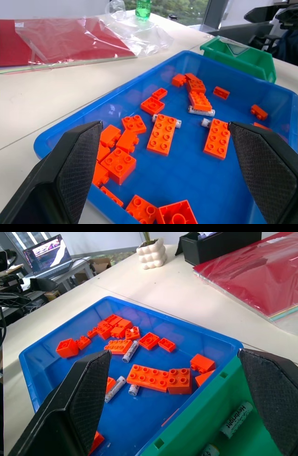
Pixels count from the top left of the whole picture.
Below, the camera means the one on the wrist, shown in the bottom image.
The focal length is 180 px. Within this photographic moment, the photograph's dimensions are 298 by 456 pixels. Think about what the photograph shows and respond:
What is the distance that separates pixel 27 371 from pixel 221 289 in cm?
42.6

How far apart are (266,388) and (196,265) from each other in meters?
0.52

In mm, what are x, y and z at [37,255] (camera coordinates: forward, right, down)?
(1342, -814, -654)

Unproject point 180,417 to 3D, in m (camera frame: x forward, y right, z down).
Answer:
(0.155, 0.028, 0.062)

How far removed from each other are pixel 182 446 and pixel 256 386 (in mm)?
102

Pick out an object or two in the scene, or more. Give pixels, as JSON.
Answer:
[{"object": "laptop", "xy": [48, 255]}]

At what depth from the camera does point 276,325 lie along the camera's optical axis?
293 mm

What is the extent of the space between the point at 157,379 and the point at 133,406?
0.167 ft

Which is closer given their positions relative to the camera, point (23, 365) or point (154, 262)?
point (23, 365)

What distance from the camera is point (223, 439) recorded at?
188 millimetres

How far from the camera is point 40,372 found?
371 millimetres

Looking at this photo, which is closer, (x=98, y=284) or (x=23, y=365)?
(x=23, y=365)

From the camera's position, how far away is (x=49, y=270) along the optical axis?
4.231 ft

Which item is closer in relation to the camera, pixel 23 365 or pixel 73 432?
pixel 73 432

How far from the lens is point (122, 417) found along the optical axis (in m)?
0.25

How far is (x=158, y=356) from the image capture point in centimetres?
31.6

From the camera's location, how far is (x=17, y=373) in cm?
44.2

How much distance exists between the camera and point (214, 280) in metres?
0.43
